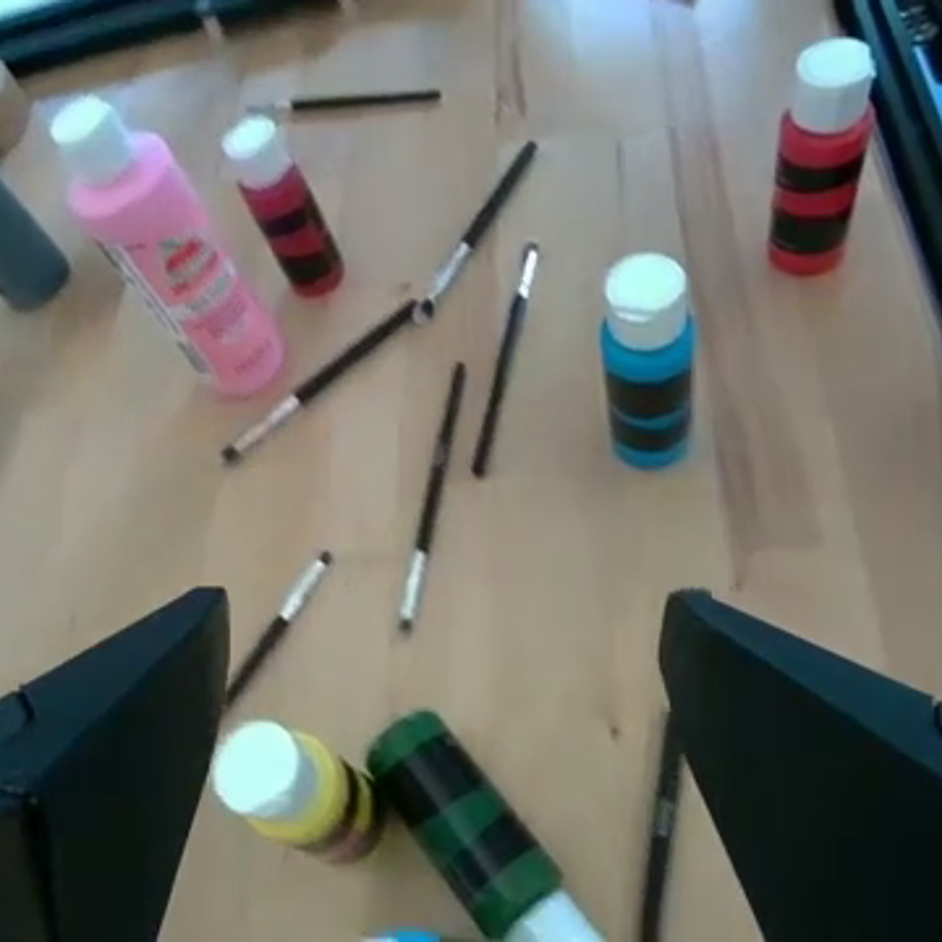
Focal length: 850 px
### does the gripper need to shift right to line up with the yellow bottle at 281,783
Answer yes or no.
no

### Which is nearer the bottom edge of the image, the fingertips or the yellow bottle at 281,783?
The yellow bottle at 281,783 is closer to the bottom edge than the fingertips.

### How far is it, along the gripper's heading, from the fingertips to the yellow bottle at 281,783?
10.2 centimeters in the pointing direction.

